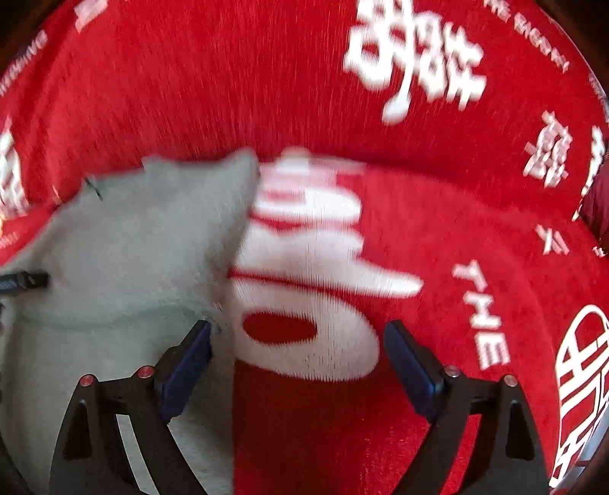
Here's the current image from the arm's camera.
[request] quick q: the surface at (402, 142) under 100 mm from the cam? True or false?
[reply] false
[request] how about the surface at (258, 311), is it farther than 82 mm from the camera
True or false?
[reply] true
[request] depth from camera for the surface at (131, 154)
[reply] 235 mm
[request] Tell me the distance from the camera to the surface at (369, 125).
[reply] 229 mm
[request] Quick one: the surface at (246, 299) nearer the lens than the surface at (338, 387)? True or false?
[reply] false
[request] Let me know the depth of the surface at (473, 237).
[reply] 187 mm
